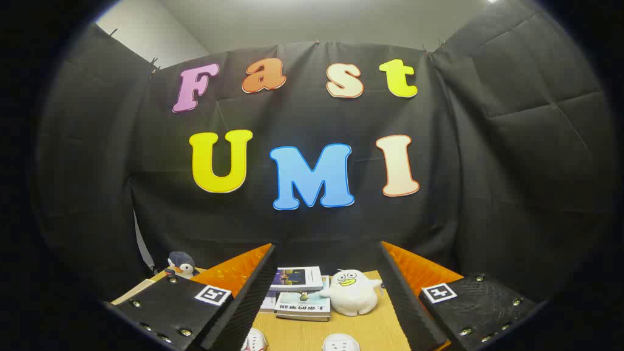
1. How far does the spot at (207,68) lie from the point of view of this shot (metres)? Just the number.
0.958
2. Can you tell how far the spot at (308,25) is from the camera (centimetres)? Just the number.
189.8
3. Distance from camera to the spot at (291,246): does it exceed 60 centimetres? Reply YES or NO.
YES
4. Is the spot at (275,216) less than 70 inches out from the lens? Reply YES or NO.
YES
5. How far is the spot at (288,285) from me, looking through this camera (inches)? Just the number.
23.2
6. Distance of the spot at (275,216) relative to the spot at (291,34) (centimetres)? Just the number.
268.6
